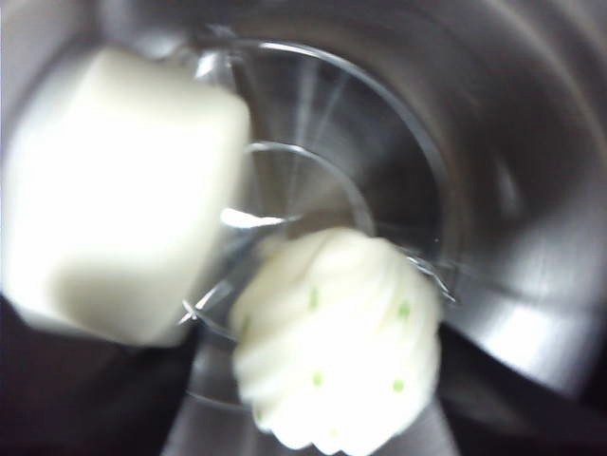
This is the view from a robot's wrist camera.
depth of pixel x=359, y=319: 4 in
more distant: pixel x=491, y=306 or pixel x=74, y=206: Pixel x=491, y=306
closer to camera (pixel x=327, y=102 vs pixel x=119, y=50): Pixel x=119, y=50
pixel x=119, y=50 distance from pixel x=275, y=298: 3 in
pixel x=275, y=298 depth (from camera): 4 in
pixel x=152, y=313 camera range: 4 in
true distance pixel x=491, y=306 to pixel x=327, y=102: 4 in
